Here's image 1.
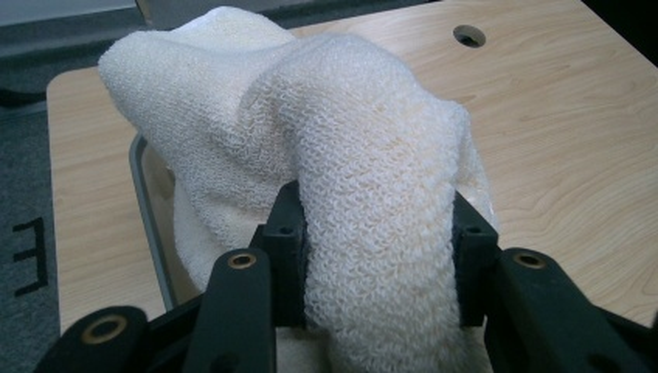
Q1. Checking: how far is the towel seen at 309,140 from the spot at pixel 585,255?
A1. 38.4 cm.

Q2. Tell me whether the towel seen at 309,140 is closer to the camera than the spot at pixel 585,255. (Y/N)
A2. Y.

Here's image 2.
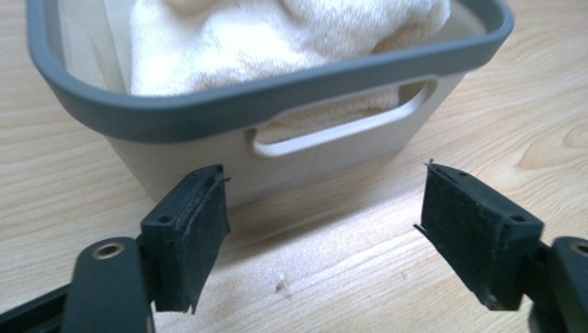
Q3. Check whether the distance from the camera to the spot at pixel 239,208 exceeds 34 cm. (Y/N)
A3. N.

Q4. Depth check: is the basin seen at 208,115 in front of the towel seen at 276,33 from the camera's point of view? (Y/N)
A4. Y.

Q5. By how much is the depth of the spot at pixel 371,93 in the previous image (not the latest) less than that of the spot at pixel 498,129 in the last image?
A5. 14.1 cm.

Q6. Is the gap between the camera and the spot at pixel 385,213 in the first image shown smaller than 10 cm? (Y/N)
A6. Y.

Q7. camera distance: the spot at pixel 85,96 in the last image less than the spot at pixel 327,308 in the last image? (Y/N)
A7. Y.

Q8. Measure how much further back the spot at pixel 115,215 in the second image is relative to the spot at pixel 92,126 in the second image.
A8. 6.6 cm.

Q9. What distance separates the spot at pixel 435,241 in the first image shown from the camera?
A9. 7.6 cm.

